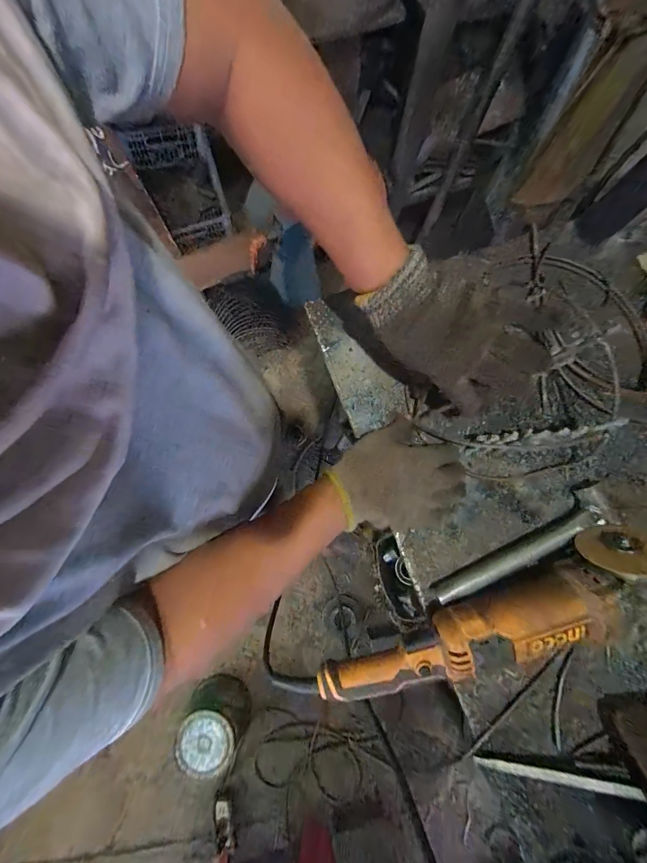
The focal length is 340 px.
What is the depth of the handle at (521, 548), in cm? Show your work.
Endpoints: (426, 603), (605, 495)
Actual span ~ 24.1 cm
Apparent span = sqrt((605 - 426)**2 + (603 - 495)**2) = 209 px
Depth = focal length * actual span / apparent span = 340 * 24.1 / 209 = 39.2 cm
